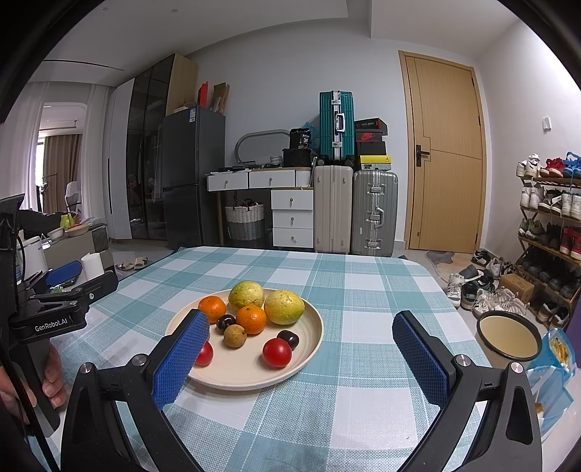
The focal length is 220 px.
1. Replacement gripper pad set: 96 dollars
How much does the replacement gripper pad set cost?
The replacement gripper pad set costs 96 dollars.
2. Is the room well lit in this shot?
Yes, the room is bright and evenly lit.
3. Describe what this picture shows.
A plate of fruit and vegetables sits on a checkered tablecloth, with gripper fingers in the foreground and suitcases, a door and shoe racks in the room behind.
4. What's the distance to the spot at pixel (400, 369) from the camera position? Roughly is fine. Reply in plain English.
The depth is 22 cm.
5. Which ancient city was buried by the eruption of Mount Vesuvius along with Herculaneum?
Pompeii
6. What is the depth value of the round tomato at (277, 353)? Roughly is fine. Reply in plain English.
It's about 22 cm away.
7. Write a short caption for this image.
A plate of colorful produce waits on a checked tablecloth in a lived-in room.
